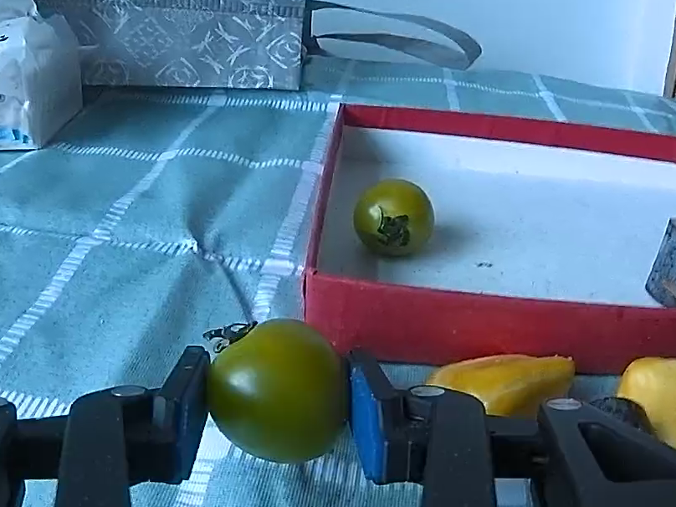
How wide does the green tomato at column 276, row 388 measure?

31 mm

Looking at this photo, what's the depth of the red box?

308 mm

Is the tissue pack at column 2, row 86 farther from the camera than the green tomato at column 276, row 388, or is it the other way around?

the tissue pack

